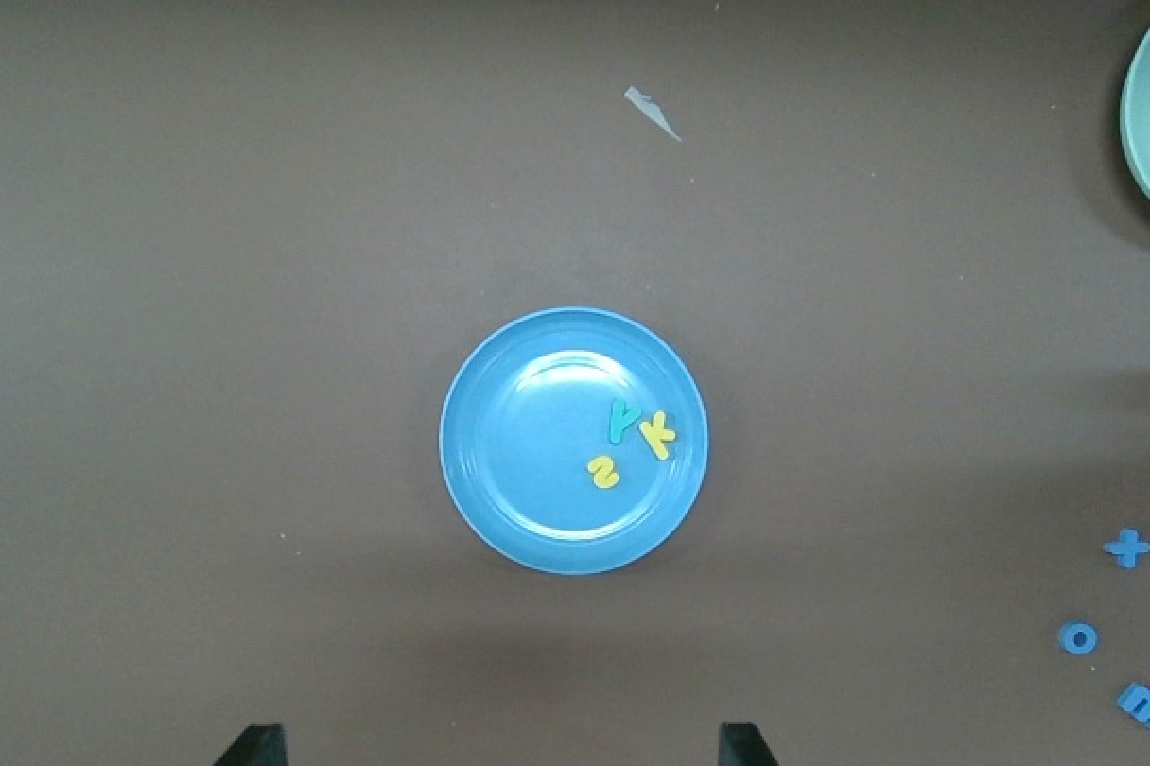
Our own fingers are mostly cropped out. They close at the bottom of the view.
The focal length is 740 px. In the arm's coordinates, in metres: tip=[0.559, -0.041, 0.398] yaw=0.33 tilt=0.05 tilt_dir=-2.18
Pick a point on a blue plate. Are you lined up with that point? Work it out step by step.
Blue plate: pixel (568, 471)
Where the gripper would land: (557, 483)
Offset right in the picture ≈ 0.009 m
Offset up in the picture ≈ 0.008 m
Picture right, in the arm's axes = (cos(yaw), sin(yaw)) = (cos(0.33), sin(0.33)) = (0.946, 0.324)
Picture up, in the arm's axes = (-sin(yaw), cos(yaw)) = (-0.324, 0.946)
Move = offset right × picture right + offset up × picture up = 0.009 × (0.946, 0.324) + 0.008 × (-0.324, 0.946) = (0.006, 0.010) m
Target = tip + move = (0.559, -0.041) + (0.006, 0.010) = (0.565, -0.031) m
Distance to move = √(0.006² + 0.010²) = 0.012 m
Lined up (within 0.02 m)? 0.012 < 0.02, so yes
